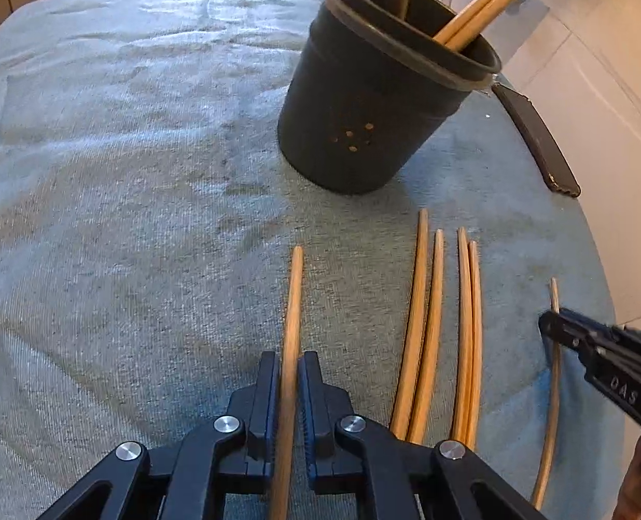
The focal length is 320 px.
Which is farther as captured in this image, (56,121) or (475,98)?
(475,98)

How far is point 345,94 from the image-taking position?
11.6cm

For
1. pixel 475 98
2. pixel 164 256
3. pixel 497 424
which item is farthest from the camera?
pixel 475 98

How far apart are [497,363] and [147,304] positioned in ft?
0.623

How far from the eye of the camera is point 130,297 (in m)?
0.115

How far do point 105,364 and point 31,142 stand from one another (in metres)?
0.145

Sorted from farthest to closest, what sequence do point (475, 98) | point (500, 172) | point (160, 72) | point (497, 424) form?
point (475, 98) > point (500, 172) > point (160, 72) > point (497, 424)

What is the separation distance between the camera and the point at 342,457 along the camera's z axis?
0.231 ft

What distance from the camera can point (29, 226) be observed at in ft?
0.352

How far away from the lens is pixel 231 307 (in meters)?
0.128

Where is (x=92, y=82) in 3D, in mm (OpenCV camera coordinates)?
(-150, -126, 150)

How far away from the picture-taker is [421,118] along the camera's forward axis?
11.9 cm

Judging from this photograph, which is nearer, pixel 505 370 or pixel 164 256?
pixel 164 256

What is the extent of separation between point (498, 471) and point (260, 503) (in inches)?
5.47

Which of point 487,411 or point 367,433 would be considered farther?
point 487,411

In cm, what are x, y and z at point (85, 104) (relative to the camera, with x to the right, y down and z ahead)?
(-14.4, -10.2, 14.2)

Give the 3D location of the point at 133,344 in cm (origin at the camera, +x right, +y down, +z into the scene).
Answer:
(-7.5, 3.3, 10.9)

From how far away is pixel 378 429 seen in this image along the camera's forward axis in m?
0.076

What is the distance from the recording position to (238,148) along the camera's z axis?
16.1cm

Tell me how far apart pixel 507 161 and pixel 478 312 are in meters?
0.176

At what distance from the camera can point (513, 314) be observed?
182mm

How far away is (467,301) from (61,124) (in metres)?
0.263

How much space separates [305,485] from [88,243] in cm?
14.4
